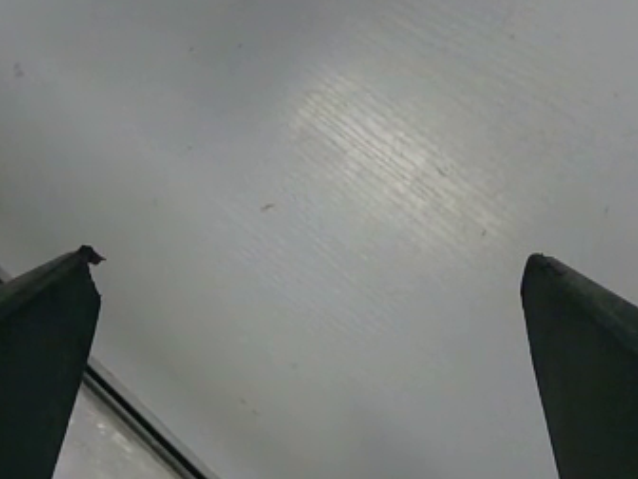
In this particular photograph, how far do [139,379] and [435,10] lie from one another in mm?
221

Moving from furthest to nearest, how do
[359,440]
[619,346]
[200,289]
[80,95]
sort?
[80,95] > [200,289] > [359,440] > [619,346]

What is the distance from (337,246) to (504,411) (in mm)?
99

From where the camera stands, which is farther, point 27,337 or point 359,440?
point 359,440

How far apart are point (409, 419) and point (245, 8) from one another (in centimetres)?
20.9

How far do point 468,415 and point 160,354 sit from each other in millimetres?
143

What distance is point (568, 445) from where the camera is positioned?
0.403ft

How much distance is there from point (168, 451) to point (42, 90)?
19.6 centimetres

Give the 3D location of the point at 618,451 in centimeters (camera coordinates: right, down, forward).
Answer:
(4.0, 2.8, 10.0)

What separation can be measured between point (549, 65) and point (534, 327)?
0.210m

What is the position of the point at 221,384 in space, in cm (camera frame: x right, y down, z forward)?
(-4.4, 6.5, 34.5)

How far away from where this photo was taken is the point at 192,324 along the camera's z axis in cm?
35.2

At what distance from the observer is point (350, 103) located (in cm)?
34.3

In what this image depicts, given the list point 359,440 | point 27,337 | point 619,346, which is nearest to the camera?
point 619,346

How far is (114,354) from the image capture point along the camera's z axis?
36.2cm

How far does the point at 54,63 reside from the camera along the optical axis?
1.284ft

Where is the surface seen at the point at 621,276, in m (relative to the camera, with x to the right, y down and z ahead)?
(0.124, 0.015, 0.303)

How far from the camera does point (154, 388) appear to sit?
354mm

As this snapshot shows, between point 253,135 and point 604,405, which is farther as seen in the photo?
point 253,135

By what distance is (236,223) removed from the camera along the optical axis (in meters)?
0.352

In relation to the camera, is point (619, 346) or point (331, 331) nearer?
point (619, 346)

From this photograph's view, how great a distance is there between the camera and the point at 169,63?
0.372m

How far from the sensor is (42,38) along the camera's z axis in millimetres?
395
